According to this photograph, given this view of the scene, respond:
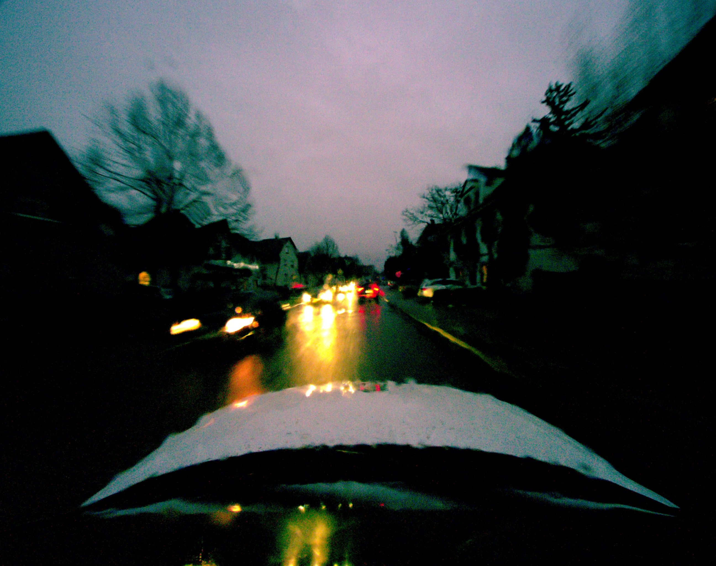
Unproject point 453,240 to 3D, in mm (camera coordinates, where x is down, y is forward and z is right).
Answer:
(-4009, 26288, 8839)

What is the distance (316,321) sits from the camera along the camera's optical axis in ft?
35.7

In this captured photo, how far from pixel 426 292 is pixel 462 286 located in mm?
2412

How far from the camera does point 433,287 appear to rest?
59.9ft

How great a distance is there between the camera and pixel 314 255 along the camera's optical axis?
4843cm

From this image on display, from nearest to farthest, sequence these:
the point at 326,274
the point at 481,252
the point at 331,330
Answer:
1. the point at 331,330
2. the point at 481,252
3. the point at 326,274

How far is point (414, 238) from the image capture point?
35389mm

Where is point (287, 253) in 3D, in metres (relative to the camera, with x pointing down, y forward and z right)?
(-5.51, 52.59, -14.77)

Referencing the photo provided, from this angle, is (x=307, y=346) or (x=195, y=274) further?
(x=195, y=274)

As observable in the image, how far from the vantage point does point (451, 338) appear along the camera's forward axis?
6.87 metres

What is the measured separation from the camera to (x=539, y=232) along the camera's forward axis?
1605 centimetres

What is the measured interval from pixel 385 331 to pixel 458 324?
2.32 m

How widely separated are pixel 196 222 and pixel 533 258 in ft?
59.3

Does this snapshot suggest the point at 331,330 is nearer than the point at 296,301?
Yes

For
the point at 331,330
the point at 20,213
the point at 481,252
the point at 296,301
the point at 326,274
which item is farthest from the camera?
the point at 326,274

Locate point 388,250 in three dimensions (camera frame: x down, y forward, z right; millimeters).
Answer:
(-4126, 36695, 3514)

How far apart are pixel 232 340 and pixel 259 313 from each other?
0.95 m

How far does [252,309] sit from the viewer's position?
724 centimetres

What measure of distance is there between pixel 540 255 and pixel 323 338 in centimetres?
1486

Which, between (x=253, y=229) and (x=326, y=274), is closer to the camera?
(x=253, y=229)

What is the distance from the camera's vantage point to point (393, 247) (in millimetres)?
36843

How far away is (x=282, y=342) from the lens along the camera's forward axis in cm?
724

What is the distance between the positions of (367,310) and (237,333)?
578 inches
